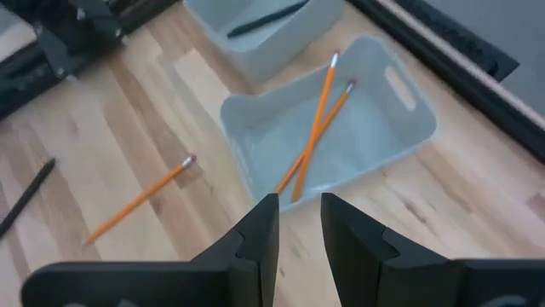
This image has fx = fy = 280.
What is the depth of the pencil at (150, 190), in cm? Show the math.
Physical size ≈ 18.4 cm
Opposite edges: (84, 243), (195, 156)
Size in the image = √((195 - 84)² + (243 - 156)²) = 141 px
Depth = focal length · physical size / size in the image = 280 · 18.4 / 141 = 36.5 cm
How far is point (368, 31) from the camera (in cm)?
39.9
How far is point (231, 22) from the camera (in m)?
0.435
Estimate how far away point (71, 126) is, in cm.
42.2
